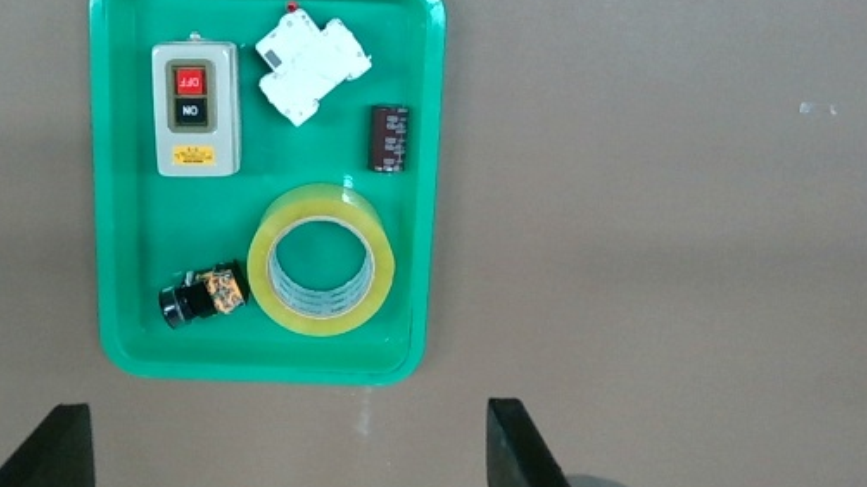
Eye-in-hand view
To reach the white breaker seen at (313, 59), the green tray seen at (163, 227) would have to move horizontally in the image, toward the right.
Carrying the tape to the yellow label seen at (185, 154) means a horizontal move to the left in the frame.
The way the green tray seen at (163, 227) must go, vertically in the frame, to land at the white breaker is up.
